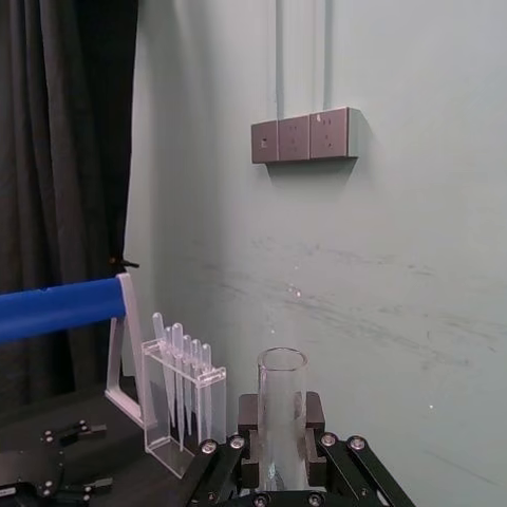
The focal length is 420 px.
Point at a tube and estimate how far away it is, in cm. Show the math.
Location: (279, 474)
Edge pixels: (258, 419), (304, 419)
Size in the image = 304 - 258 = 46 px
True size ≈ 1.6 cm
Distance from the camera = focal length · true size / size in the image = 420 · 1.6 / 46 = 14.6 cm
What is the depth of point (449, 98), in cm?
63.2
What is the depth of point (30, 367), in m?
1.098
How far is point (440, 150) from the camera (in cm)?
65.0
